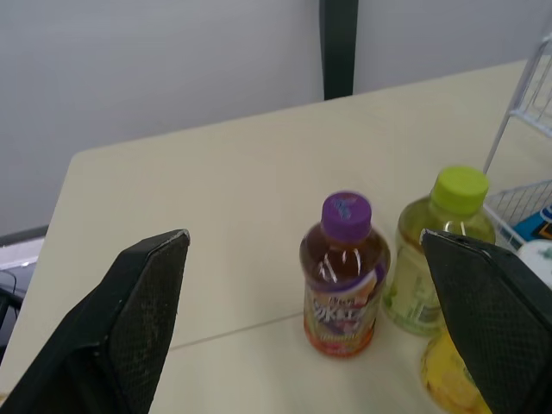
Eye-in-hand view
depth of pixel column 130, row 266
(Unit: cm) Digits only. 7.1
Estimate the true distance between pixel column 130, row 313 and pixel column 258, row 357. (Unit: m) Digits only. 0.259
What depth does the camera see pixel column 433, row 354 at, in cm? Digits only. 23.8
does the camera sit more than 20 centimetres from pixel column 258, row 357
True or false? true
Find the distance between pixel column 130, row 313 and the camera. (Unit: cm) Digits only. 6.3
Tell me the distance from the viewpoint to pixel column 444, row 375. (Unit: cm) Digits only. 22.5
